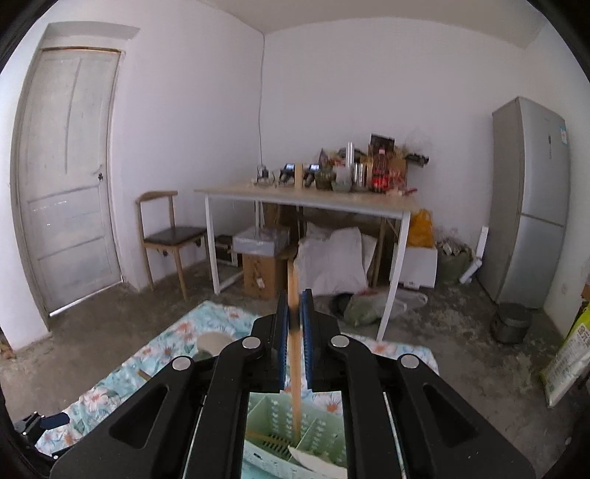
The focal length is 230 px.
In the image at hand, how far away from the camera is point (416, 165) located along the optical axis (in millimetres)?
1748

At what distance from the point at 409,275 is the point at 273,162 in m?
1.819

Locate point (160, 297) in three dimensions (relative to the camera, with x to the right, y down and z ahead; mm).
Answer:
(-925, 379, 1379)

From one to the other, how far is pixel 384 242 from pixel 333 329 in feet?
5.554

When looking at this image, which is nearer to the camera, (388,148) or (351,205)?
(351,205)

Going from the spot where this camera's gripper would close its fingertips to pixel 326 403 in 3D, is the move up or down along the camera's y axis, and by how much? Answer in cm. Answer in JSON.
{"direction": "down", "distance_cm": 20.6}

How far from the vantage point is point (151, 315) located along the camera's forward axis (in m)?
1.178

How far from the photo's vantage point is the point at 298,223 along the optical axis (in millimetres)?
2154

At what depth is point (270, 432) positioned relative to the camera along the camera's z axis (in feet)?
0.696

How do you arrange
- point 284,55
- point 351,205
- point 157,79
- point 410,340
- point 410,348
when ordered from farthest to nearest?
point 284,55, point 157,79, point 410,340, point 351,205, point 410,348

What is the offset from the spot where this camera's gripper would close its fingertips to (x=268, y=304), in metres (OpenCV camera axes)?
(-0.153, 0.353, 1.289)

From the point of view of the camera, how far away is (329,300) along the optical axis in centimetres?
148.5

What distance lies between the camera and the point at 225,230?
2257mm

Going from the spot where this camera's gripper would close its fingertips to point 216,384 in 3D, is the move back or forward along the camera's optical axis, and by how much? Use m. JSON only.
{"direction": "back", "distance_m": 0.073}

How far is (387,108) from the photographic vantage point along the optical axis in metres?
1.725

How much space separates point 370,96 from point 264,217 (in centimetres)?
156.7

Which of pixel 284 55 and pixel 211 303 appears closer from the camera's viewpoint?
pixel 211 303

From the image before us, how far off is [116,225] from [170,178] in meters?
0.577

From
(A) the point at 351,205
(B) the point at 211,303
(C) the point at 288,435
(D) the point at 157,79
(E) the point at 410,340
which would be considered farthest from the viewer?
(D) the point at 157,79

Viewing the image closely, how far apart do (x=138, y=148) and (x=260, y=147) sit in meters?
1.485

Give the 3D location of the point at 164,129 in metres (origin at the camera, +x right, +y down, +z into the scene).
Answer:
(-1.004, -0.899, 1.416)

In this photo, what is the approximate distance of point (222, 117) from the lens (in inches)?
75.08

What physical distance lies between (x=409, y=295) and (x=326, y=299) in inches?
21.71

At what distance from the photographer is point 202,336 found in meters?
0.211

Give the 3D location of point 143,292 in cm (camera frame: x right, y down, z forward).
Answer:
(-111.4, 36.1, 140.8)

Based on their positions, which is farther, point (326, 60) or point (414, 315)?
point (326, 60)

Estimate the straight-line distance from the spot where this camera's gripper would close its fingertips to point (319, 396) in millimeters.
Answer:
262
